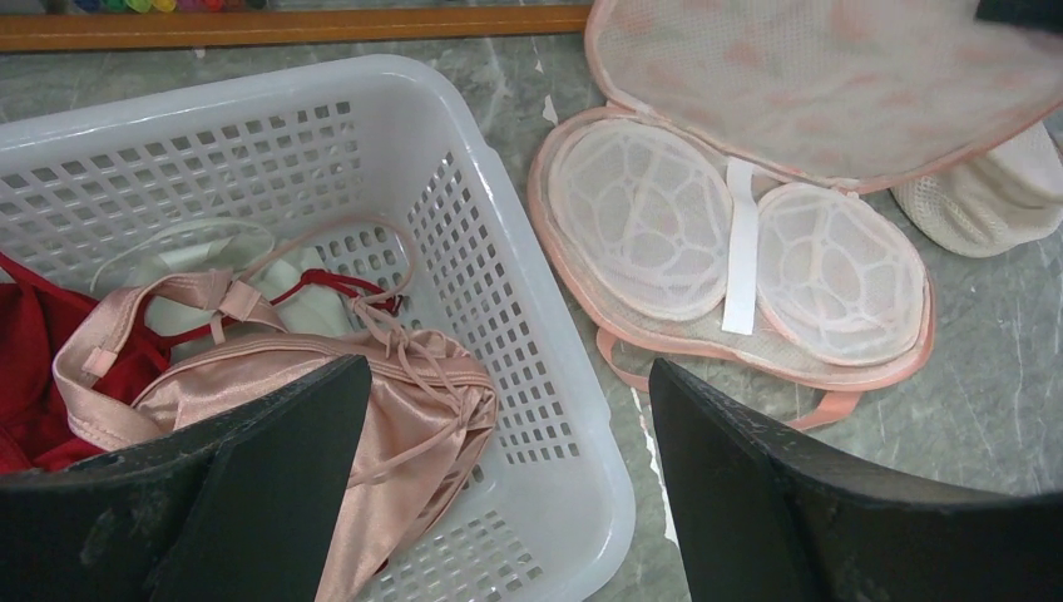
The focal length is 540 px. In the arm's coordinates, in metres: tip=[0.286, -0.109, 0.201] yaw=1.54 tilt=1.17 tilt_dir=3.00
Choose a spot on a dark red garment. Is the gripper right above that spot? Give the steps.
Dark red garment: at (45, 310)
Spot straight below the gripper: (454, 405)
Offset right in the picture: about -0.196 m
Offset up in the picture: about 0.041 m
Picture right, in the arm's axes = (cos(yaw), sin(yaw)) = (cos(1.54), sin(1.54)) = (0.031, 1.000)
Picture up, in the arm's axes = (-sin(yaw), cos(yaw)) = (-1.000, 0.031)
Move = offset right * picture right + offset up * picture up = -0.196 * (0.031, 1.000) + 0.041 * (-1.000, 0.031) = (-0.047, -0.195) m
New position = tip + move = (0.286, -0.109) + (-0.047, -0.195) = (0.239, -0.304) m
Distance to move = sqrt((-0.047)^2 + (-0.195)^2) = 0.201 m
Lined up (within 0.02 m)? 0.201 >= 0.02, so no
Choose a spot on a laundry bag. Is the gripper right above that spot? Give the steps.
Laundry bag: at (791, 105)
Spot straight below the gripper: (454, 405)
Offset right in the picture: about 0.232 m
Offset up in the picture: about 0.220 m
Picture right, in the arm's axes = (cos(yaw), sin(yaw)) = (cos(1.54), sin(1.54)) = (0.031, 1.000)
Picture up, in the arm's axes = (-sin(yaw), cos(yaw)) = (-1.000, 0.031)
Move = offset right * picture right + offset up * picture up = 0.232 * (0.031, 1.000) + 0.220 * (-1.000, 0.031) = (-0.213, 0.239) m
New position = tip + move = (0.286, -0.109) + (-0.213, 0.239) = (0.073, 0.130) m
Distance to move = sqrt((-0.213)^2 + 0.239^2) = 0.320 m
Lined up (within 0.02 m)? 0.320 >= 0.02, so no
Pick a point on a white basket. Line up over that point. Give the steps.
White basket: at (293, 147)
Spot straight below the gripper: (454, 405)
Offset right in the picture: about -0.088 m
Offset up in the picture: about 0.123 m
Picture right, in the arm's axes = (cos(yaw), sin(yaw)) = (cos(1.54), sin(1.54)) = (0.031, 1.000)
Picture up, in the arm's axes = (-sin(yaw), cos(yaw)) = (-1.000, 0.031)
Move = offset right * picture right + offset up * picture up = -0.088 * (0.031, 1.000) + 0.123 * (-1.000, 0.031) = (-0.126, -0.084) m
New position = tip + move = (0.286, -0.109) + (-0.126, -0.084) = (0.160, -0.193) m
Distance to move = sqrt((-0.126)^2 + (-0.084)^2) = 0.151 m
Lined up already (within 0.02 m)? 0.151 >= 0.02, so no
